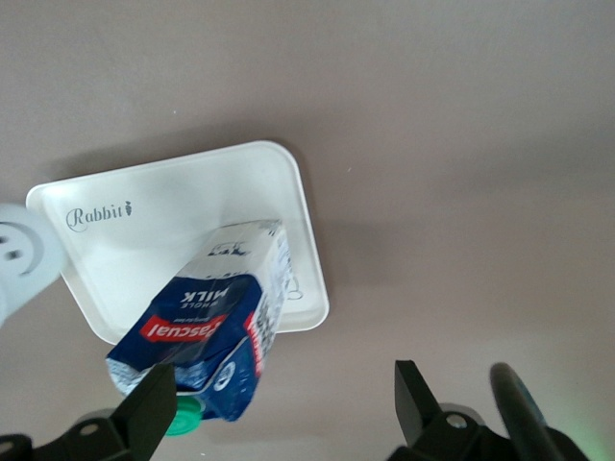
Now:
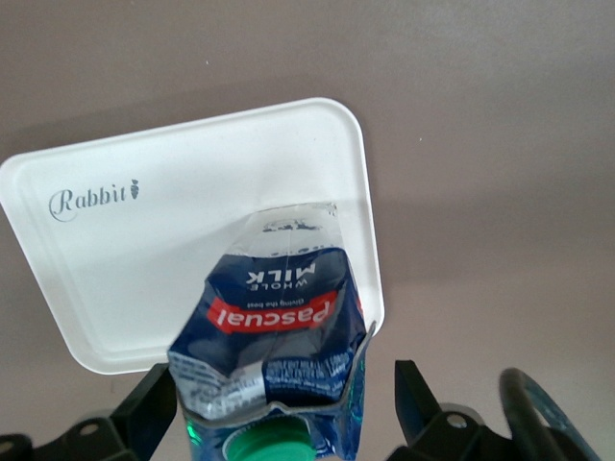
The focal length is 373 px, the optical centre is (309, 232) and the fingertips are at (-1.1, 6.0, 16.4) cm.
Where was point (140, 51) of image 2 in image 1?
[124, 104]
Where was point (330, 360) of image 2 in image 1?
[191, 368]
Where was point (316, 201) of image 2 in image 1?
[267, 218]
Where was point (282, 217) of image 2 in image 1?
[229, 240]
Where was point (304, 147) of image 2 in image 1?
[254, 177]
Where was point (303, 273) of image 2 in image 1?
[218, 295]
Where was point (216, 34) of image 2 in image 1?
[180, 90]
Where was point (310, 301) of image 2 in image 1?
[212, 319]
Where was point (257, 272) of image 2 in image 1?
[191, 292]
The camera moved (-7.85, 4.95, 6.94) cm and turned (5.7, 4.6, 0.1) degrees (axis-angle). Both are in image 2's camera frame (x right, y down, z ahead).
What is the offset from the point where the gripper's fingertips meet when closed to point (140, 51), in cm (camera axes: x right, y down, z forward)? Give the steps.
Match in image 1: (124, 104)
Lens distortion: small
Without the rotation = (124, 104) rotated by (-5.7, -4.6, -0.1) degrees = (91, 140)
Shift in y = 140 - 51 = 89 px
Pixels from centre = 140 - 232 = -92 px
Depth = (focal length * move down - pixels from centre * move ahead) / shift = (373 * 4.95 - (-92) * 6.94) / 89 = (1846.35 - (-638.48)) / 89 = 2484.83 / 89 = 27.9 cm
Right of the camera: about -12.8 cm
Down from the camera: about -13.7 cm
From the fingertips = (right, down, depth) - fingertips = (-12.8, -13.7, 27.9) - (-1.1, 6.0, 16.4) = (-11.7, -19.7, 11.5) cm
Between the fingers? no
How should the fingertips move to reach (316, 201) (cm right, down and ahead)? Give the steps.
Match in image 1: (267, 218)
Lens distortion: small
Without the rotation = (267, 218) rotated by (-5.7, -4.6, -0.1) degrees = (236, 255)
Shift in x = 236 - 316 = -80 px
Pixels from centre = 236 - 309 = -73 px
Depth = (focal length * move right - pixels from centre * move ahead) / shift = (373 * (-7.85) - (-73) * 6.94) / (-80) = (-2928.05 - (-506.62)) / (-80) = -2421.43 / (-80) = 30.3 cm
Right of the camera = (x - centre x) * depth / focal length = (316 - 309) * 30.3 / 373 = 0.6 cm
Down from the camera = (y - centre y) * depth / focal length = (201 - 232) * 30.3 / 373 = -2.5 cm
From the fingertips = (right, down, depth) - fingertips = (0.6, -2.5, 30.3) - (-1.1, 6.0, 16.4) = (1.7, -8.5, 13.9) cm
Between the fingers? no
